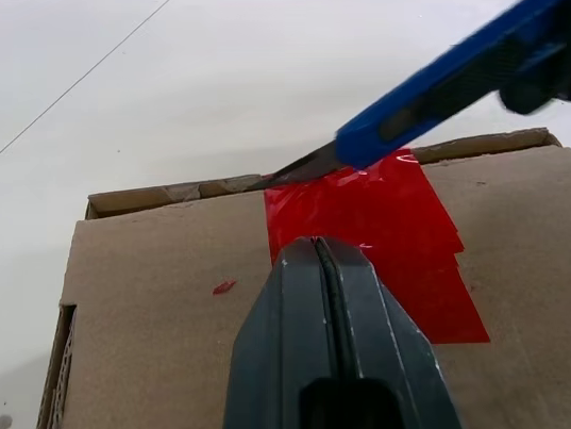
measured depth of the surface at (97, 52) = 33 centimeters
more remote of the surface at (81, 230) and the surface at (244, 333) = the surface at (81, 230)
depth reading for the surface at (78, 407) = 9 centimeters
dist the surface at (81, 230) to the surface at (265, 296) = 7 centimeters
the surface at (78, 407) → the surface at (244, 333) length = 4 centimeters
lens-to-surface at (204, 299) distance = 10 centimeters
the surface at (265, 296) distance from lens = 7 centimeters
